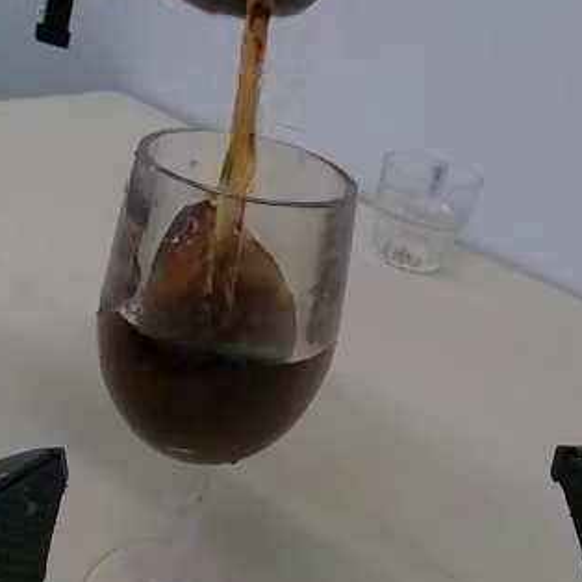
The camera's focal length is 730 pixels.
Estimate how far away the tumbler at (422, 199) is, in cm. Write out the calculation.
True size ≈ 9.8 cm
Edge pixels: (400, 269), (436, 160)
Apparent size = sqrt((436 - 400)^2 + (269 - 160)^2) = 115 px
Depth = focal length * true size / apparent size = 730 * 9.8 / 115 = 62.2 cm
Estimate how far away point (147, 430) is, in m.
0.206
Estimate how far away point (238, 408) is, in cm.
19.4
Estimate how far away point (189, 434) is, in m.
0.200
